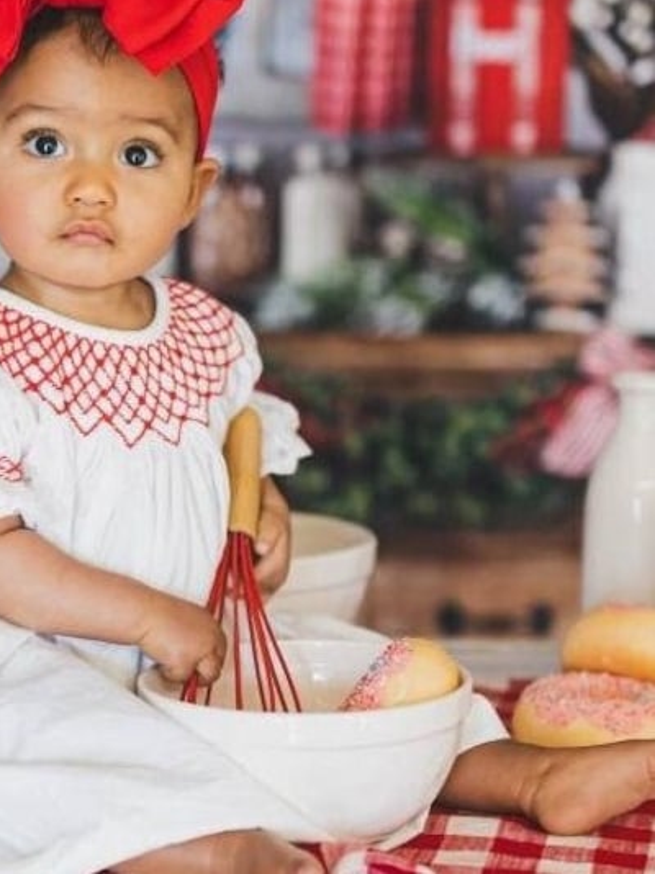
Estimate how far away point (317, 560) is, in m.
1.88
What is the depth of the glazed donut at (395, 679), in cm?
159.4
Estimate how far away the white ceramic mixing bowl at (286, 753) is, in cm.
155.3
